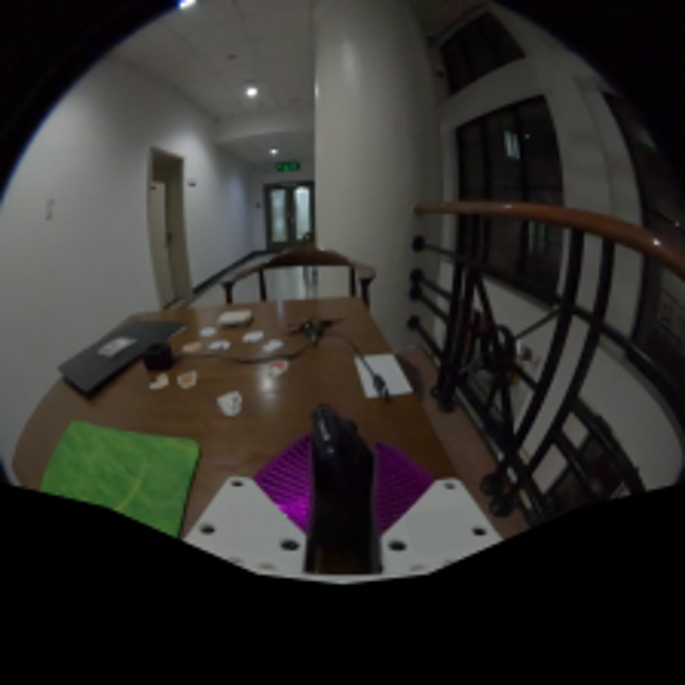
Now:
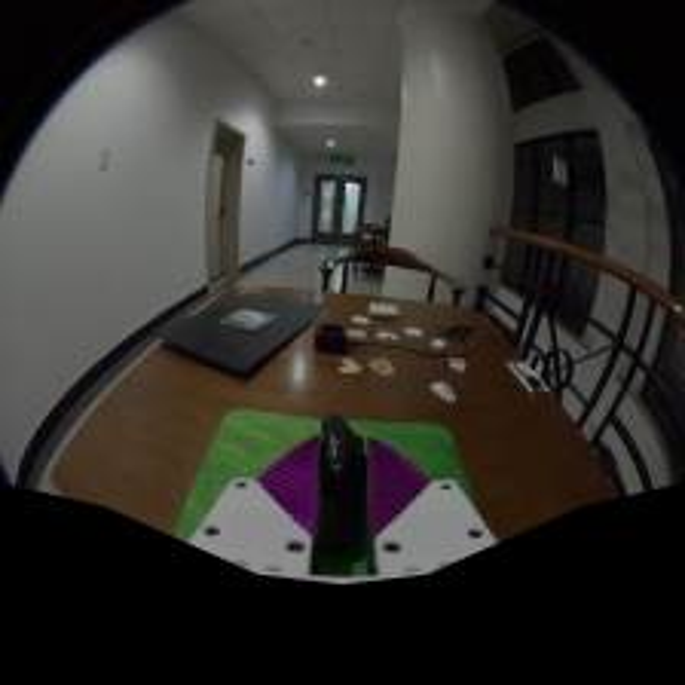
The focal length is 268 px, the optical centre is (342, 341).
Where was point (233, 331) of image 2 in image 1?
[101, 359]
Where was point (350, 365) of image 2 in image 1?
[161, 380]
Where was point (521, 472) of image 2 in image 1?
hidden
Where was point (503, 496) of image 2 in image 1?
hidden
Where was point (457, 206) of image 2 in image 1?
[373, 192]
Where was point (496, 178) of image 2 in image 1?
[416, 155]
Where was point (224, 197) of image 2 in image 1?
[170, 222]
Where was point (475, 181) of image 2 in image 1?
[391, 162]
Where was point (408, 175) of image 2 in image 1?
[324, 171]
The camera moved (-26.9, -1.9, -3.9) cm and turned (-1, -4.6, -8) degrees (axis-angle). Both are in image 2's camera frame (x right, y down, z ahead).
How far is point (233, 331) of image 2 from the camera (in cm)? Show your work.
Match in image 1: (101, 359)
Lens distortion: too large to triangulate
Estimated depth: about 44.5 cm
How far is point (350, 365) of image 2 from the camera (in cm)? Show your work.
Match in image 1: (161, 380)
Lens distortion: too large to triangulate
Estimated depth: about 40.4 cm
